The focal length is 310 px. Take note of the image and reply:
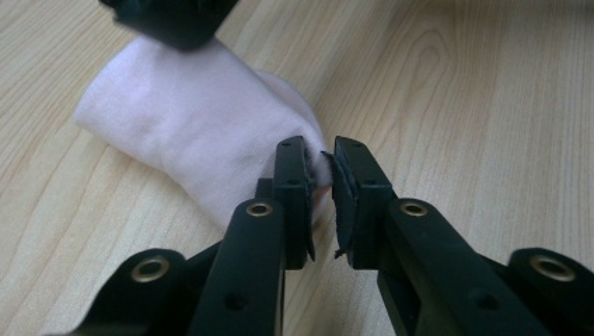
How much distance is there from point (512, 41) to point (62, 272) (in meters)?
0.234

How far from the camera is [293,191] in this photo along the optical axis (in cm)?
6.9

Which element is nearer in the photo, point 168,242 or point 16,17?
point 168,242

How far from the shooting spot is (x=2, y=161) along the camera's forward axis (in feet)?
0.424

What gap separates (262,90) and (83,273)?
0.093 metres

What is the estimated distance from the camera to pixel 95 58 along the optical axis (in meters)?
0.155

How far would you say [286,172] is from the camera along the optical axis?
74 mm

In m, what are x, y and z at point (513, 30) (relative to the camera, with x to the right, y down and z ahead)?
(0.119, -0.076, 0.166)

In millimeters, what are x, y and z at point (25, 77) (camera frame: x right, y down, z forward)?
(-134, -45, 149)

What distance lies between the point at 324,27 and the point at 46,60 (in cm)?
14.5

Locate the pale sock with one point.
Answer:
(195, 126)

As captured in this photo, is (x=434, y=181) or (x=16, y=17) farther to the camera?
(x=16, y=17)

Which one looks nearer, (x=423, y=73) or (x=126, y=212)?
(x=126, y=212)

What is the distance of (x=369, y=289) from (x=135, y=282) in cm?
8.1

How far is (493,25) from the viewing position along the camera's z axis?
0.167 meters

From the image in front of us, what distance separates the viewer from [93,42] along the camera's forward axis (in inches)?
6.30

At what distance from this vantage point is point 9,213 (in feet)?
0.392

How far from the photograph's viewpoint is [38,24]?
6.49 inches
